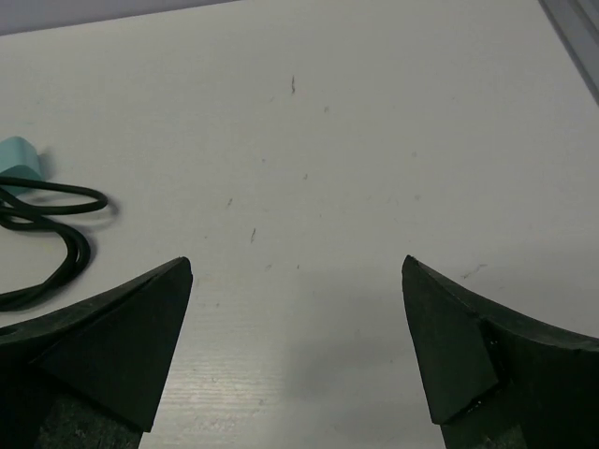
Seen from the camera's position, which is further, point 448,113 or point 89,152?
point 89,152

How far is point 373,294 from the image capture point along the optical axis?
0.23 meters

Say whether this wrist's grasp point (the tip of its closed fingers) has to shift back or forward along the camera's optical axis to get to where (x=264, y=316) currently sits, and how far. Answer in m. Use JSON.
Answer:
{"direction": "forward", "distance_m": 0.084}

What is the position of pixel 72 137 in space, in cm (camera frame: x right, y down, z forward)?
(-22.7, -8.2, 35.2)

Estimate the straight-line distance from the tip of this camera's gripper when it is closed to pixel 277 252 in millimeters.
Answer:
108

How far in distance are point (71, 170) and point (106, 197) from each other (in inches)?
2.40

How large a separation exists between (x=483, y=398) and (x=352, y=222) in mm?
184

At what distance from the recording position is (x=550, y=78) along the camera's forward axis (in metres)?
0.30

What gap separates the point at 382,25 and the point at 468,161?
19.0 centimetres

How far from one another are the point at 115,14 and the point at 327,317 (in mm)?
473

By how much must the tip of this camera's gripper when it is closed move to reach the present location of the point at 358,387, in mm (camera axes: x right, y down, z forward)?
(34, 74, 55)

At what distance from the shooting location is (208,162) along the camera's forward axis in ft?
1.01

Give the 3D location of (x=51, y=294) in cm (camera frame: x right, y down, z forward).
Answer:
(-18.6, 5.2, 26.5)

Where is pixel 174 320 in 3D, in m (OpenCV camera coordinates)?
(-0.048, 0.036, 0.134)

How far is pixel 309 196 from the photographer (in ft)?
0.90

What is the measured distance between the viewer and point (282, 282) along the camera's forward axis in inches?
9.58

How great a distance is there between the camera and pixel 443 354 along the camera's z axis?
0.340ft

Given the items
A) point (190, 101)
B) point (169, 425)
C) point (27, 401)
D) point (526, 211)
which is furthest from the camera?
point (190, 101)

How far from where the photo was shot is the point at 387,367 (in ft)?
0.68

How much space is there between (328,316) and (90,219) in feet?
0.69

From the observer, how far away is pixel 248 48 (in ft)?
1.26

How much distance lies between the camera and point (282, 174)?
291 millimetres

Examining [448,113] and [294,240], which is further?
[448,113]

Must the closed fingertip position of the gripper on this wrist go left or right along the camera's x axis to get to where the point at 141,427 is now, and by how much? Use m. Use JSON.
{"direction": "left", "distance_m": 0.044}

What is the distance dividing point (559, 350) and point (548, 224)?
0.705 feet

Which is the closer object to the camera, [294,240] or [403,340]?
[403,340]

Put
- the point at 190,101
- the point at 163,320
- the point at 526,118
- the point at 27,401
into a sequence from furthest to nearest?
the point at 190,101 → the point at 526,118 → the point at 163,320 → the point at 27,401
